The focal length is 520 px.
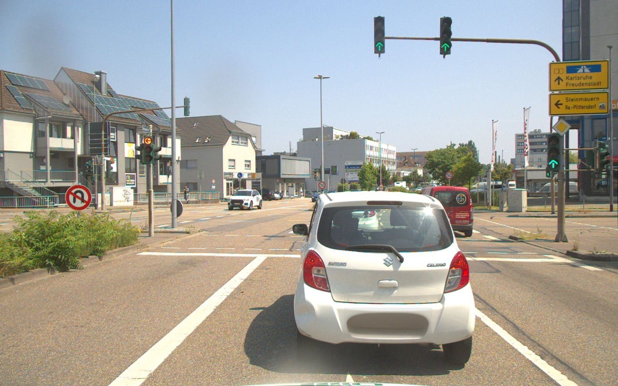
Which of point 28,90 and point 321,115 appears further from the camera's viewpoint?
point 28,90

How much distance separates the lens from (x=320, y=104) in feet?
137

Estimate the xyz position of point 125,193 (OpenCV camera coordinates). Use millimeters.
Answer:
(-16851, 286, 46438)

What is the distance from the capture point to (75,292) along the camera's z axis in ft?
26.1

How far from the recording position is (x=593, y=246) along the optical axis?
15.2m

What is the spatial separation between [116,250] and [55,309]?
5.81 meters

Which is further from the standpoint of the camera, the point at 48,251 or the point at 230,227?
the point at 230,227

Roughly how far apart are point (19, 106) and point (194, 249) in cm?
3928

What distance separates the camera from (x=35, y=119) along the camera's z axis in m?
46.2

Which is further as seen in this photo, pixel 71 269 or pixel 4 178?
pixel 4 178

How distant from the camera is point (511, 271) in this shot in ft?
33.7

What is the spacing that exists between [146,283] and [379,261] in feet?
18.0

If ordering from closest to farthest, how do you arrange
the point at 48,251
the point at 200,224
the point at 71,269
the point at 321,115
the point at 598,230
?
the point at 48,251 < the point at 71,269 < the point at 598,230 < the point at 200,224 < the point at 321,115

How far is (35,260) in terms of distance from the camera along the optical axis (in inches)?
369

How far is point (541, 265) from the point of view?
11.3m

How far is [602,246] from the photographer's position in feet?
49.4

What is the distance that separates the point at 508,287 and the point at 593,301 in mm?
1359

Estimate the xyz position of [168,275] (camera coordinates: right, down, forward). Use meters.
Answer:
(-2.64, 1.49, 9.43)

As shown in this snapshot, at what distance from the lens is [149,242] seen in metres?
15.2

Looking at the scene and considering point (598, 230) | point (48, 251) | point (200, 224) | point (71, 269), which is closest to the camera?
point (48, 251)

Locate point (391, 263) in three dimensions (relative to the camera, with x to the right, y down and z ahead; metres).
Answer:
(0.65, 0.59, 4.36)

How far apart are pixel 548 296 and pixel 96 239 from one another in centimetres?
899

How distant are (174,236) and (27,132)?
35.6 m
